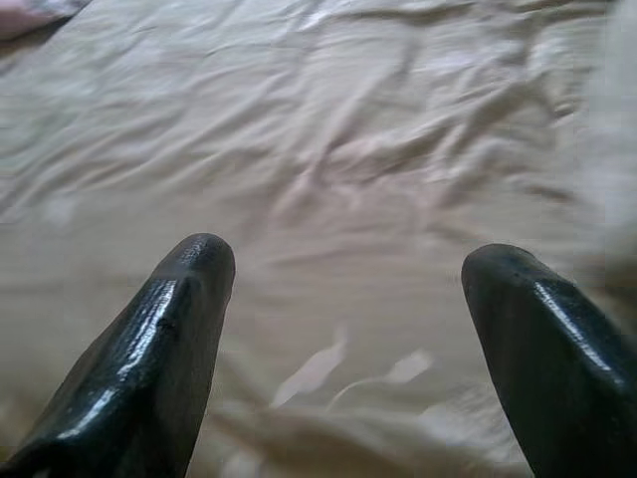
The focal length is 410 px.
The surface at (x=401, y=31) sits 57.6 centimetres from the camera.
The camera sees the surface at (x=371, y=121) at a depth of 44.6 centimetres.
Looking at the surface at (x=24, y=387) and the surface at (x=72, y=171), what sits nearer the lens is the surface at (x=24, y=387).
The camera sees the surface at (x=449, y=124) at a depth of 41.8 centimetres.
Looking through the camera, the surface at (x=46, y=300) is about 33.4 centimetres away.
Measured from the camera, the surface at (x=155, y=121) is 48.2 centimetres away.
